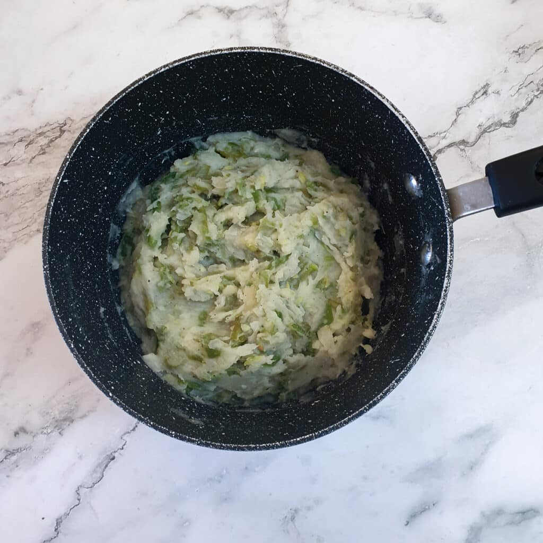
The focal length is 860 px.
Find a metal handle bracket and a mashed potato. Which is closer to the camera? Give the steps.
Metal handle bracket: at (470, 198), depth ≈ 39.8 cm
Mashed potato: at (250, 269), depth ≈ 44.3 cm
Depths: 39.8 < 44.3
Closer to the camera: metal handle bracket
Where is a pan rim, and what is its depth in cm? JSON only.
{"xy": [309, 434], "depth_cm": 40.4}
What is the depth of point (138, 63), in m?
0.477
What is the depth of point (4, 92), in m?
0.478
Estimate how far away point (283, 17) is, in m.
0.479
